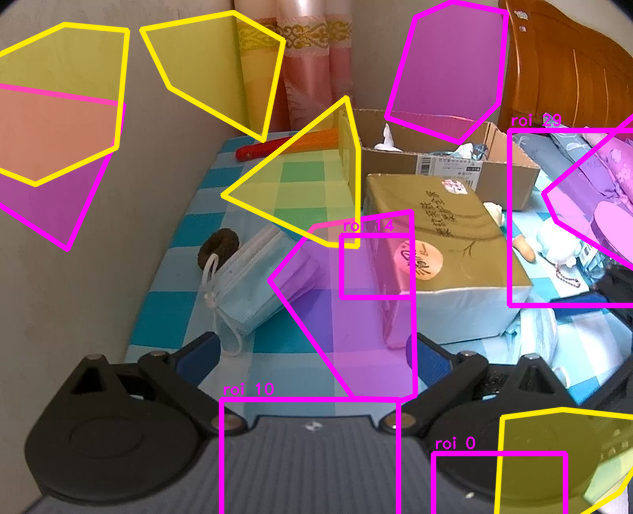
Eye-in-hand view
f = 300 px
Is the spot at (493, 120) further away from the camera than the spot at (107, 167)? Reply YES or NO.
YES
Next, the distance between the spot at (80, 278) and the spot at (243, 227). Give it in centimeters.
approximately 17.1 centimetres
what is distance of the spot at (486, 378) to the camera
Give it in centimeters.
approximately 7.8 centimetres
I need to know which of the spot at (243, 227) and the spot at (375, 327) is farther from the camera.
the spot at (243, 227)
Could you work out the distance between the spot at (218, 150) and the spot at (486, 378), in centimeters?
approximately 46.8 centimetres
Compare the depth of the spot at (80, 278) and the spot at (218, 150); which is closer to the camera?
the spot at (80, 278)
